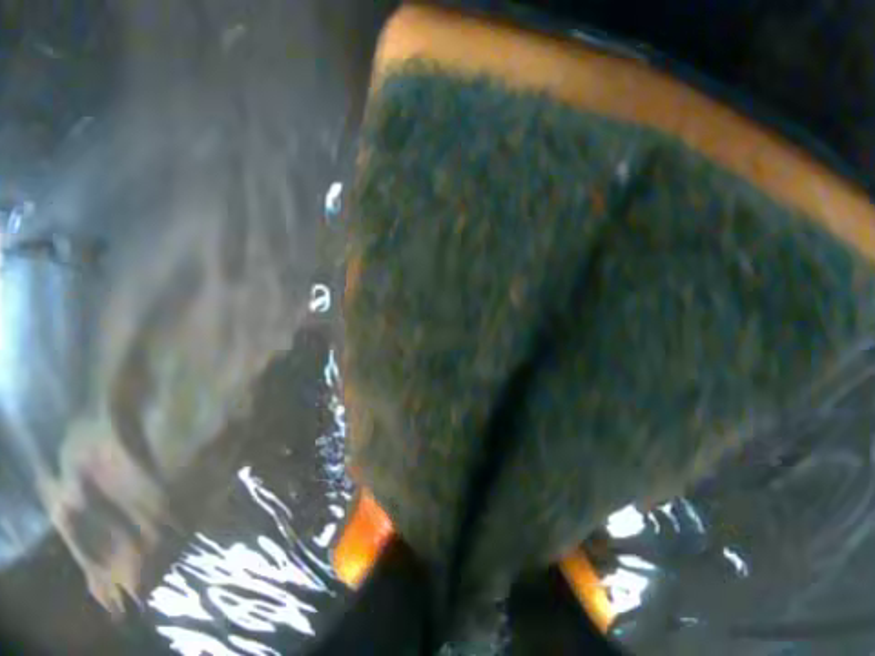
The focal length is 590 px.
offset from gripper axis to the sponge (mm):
right by 19; up by 48
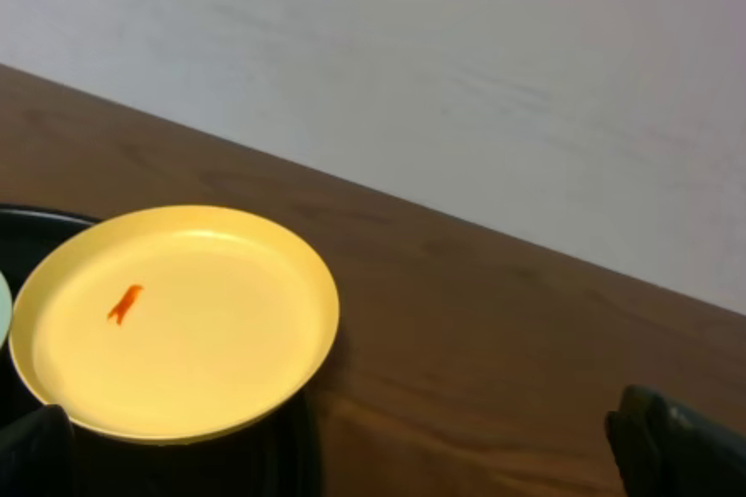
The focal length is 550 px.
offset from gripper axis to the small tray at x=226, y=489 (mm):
left by 50; down by 146
